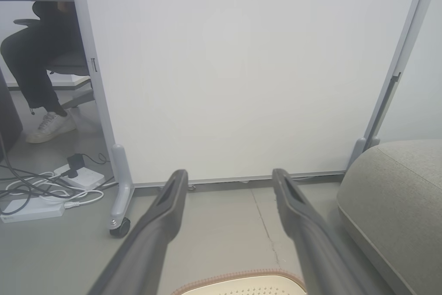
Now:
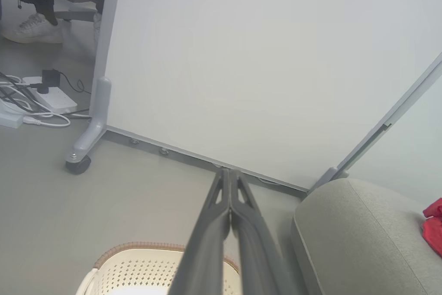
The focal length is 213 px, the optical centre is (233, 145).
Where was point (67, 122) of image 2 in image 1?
[101, 194]
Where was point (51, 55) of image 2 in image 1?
[71, 142]
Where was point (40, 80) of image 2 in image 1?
[68, 167]
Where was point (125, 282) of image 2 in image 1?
out of view
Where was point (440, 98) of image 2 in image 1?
[440, 26]
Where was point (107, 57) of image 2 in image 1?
[110, 126]
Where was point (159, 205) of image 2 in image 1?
[204, 240]
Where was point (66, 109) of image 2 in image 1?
[96, 183]
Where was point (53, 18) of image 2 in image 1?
[61, 111]
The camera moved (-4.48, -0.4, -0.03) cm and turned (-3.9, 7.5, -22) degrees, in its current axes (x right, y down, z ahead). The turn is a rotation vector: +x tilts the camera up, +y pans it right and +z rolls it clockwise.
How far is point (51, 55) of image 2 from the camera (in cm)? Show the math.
Match in image 1: (71, 142)
Lens distortion: too large to triangulate
Depth by eye ≈ 103.6 cm
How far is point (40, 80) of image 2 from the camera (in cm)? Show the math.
Match in image 1: (68, 167)
Lens distortion: too large to triangulate
Depth by eye ≈ 80.3 cm
